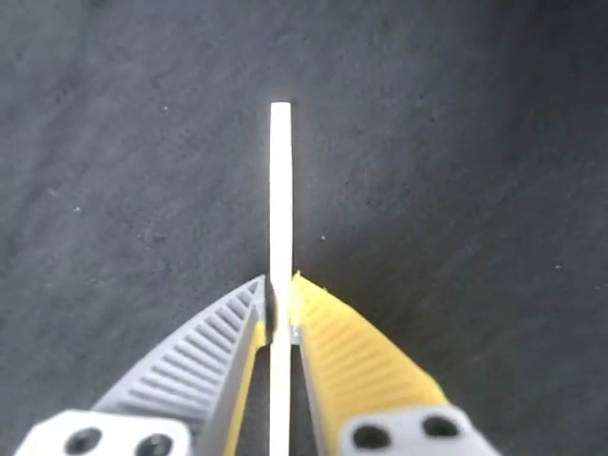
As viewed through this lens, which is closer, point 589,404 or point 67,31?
point 67,31

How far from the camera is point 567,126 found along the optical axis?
111mm

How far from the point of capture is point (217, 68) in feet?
0.339

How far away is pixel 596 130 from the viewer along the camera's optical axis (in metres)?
0.111

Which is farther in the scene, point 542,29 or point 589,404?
point 589,404

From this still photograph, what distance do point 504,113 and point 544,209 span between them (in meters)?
0.029

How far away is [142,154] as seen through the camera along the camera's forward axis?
109mm

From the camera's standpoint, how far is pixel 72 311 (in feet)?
0.388

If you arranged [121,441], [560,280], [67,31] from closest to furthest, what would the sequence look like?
1. [121,441]
2. [67,31]
3. [560,280]

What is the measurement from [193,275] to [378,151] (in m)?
0.059

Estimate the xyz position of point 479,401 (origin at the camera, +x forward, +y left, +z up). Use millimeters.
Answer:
(131, -56, -54)

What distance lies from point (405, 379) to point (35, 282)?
0.318 ft

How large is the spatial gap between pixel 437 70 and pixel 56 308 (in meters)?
0.117

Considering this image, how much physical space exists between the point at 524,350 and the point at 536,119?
0.217 ft

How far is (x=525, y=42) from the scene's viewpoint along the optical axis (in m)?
0.105

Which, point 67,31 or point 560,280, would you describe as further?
point 560,280

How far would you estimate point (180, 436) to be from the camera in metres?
0.072

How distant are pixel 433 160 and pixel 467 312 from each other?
0.151ft

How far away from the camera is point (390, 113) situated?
0.108 m

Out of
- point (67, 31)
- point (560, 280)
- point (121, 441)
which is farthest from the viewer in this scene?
point (560, 280)

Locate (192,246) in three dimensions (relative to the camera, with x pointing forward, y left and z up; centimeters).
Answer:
(11.6, 2.7, -0.6)

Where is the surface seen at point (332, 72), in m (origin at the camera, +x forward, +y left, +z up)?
(0.105, -0.010, 0.036)

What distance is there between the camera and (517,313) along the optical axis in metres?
0.125
